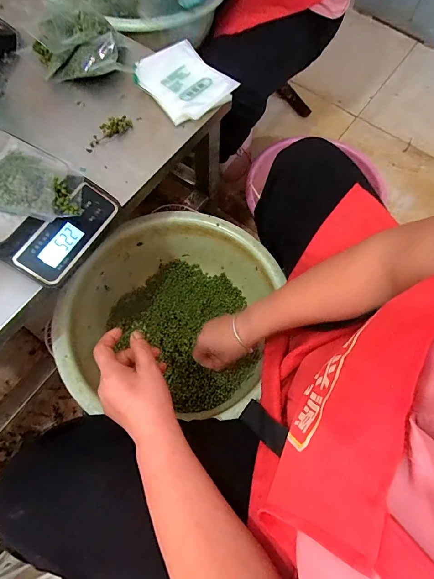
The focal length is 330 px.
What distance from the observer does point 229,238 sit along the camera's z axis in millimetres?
616

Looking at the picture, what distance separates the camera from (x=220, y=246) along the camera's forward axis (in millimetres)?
642

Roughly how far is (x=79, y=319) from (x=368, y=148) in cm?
107.9

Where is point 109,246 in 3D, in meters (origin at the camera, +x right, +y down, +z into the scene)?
(-0.187, -0.075, 0.590)

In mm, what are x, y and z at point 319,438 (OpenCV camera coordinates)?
(80, 116, 259)

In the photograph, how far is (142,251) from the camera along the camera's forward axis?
0.657 meters

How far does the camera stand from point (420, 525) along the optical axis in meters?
0.177

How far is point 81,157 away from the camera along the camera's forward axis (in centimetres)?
52.1

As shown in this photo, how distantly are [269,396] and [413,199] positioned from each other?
37.91 inches

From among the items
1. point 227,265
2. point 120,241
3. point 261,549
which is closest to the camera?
point 261,549

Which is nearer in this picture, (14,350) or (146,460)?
(146,460)

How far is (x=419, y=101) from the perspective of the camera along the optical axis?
1261 mm

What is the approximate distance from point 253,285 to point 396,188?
0.743 metres

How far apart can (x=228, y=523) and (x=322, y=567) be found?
0.120 meters

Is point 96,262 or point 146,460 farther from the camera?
point 96,262

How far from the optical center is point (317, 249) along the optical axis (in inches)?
19.05

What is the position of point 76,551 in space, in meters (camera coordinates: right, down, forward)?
(-0.135, 0.252, 0.322)

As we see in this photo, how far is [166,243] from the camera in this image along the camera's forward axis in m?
0.665

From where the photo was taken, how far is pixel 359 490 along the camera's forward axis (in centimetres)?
20.1

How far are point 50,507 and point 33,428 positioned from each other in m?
0.523

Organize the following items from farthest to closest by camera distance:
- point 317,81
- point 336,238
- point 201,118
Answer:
point 317,81, point 201,118, point 336,238

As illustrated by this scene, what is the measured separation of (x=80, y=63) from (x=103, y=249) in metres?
0.306

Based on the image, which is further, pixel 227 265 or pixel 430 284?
pixel 227 265
